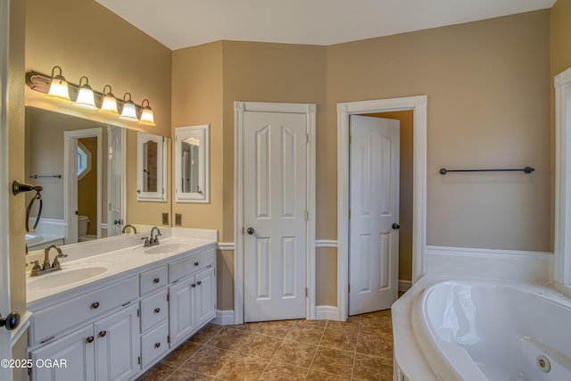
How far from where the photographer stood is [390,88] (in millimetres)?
2289

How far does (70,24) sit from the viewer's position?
1.77 m

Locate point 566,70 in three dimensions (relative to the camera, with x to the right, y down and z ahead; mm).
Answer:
(1843, -788, 1696)

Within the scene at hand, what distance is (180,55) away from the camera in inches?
101

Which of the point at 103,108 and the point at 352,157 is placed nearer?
the point at 103,108

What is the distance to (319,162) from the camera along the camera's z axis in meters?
2.47

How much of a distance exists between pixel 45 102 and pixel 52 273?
1.06m

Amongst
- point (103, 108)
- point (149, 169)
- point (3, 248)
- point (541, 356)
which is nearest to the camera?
point (3, 248)

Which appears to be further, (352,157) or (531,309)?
(352,157)

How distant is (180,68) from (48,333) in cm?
232

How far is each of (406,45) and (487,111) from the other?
86 centimetres

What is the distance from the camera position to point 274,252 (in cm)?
245

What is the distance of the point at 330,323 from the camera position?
242cm

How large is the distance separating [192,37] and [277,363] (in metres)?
2.82

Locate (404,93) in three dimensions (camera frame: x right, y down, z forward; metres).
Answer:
(1.03, -0.84, 2.24)

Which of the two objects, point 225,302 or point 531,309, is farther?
point 225,302

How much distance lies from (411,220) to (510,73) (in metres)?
1.70

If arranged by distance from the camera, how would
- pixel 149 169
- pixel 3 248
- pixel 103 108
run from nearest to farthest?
pixel 3 248 < pixel 103 108 < pixel 149 169

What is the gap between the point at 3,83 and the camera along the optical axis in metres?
0.79

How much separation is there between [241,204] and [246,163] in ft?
1.26

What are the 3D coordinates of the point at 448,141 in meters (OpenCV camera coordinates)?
(1.33, -0.40, 2.12)

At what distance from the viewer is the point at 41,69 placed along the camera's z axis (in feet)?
5.29

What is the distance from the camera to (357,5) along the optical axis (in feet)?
6.34
